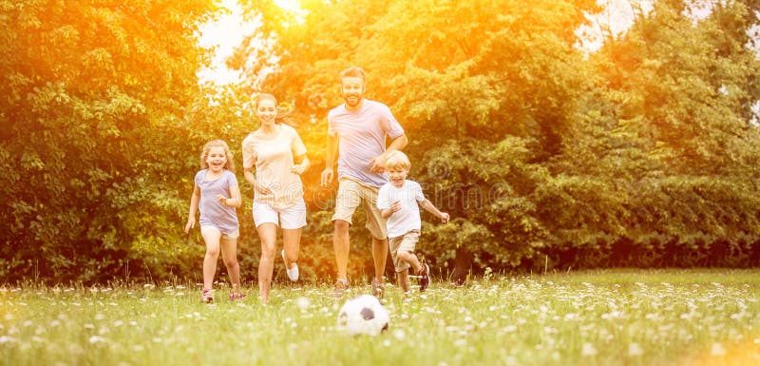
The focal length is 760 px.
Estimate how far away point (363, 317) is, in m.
5.29
